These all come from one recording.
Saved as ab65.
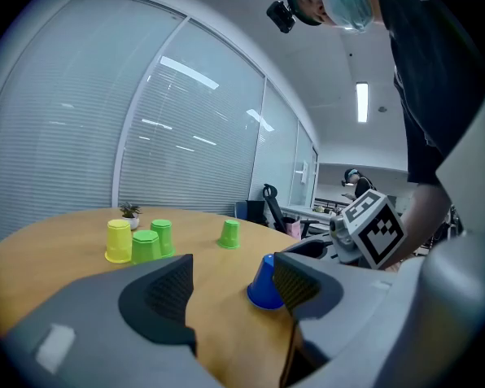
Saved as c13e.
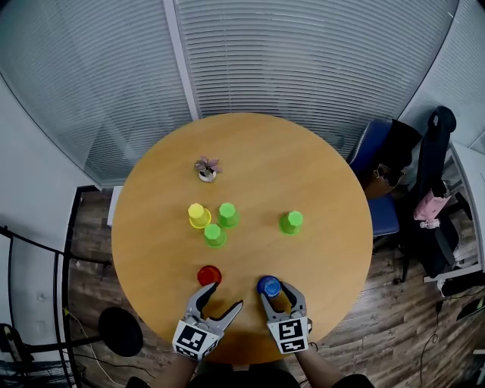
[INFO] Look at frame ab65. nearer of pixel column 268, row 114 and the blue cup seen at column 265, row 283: The blue cup seen at column 265, row 283.
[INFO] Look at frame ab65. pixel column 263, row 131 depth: 130.5 cm.
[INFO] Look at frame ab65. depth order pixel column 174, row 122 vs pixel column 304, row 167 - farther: Pixel column 304, row 167.
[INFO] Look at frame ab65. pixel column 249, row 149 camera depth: 118.9 cm.
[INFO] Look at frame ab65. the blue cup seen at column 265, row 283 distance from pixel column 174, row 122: 92.1 cm.
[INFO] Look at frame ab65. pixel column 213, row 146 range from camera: 90.5 cm.
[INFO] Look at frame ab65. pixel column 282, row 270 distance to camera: 8.0 cm.
